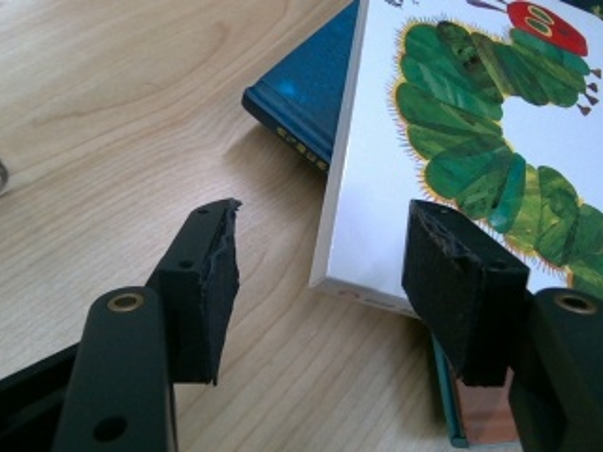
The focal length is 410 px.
Which has the larger distance to the camera, point (464, 166) or point (296, 198)?
(1) point (464, 166)
(2) point (296, 198)
=> 2
Identify whichever of point (355, 168) and point (598, 191) lies farther from the camera.
(1) point (598, 191)
(2) point (355, 168)
=> 1
Is distance camera to point (211, 430) smaller than 200 millimetres?
(1) Yes
(2) No
=> 1
Quick one: depth of point (309, 339)?
(1) 150 millimetres
(2) 281 millimetres
=> 1
please estimate depth for point (57, 255)
(1) 40 millimetres
(2) 74 millimetres
(3) 135 millimetres
(4) 247 millimetres
=> 3
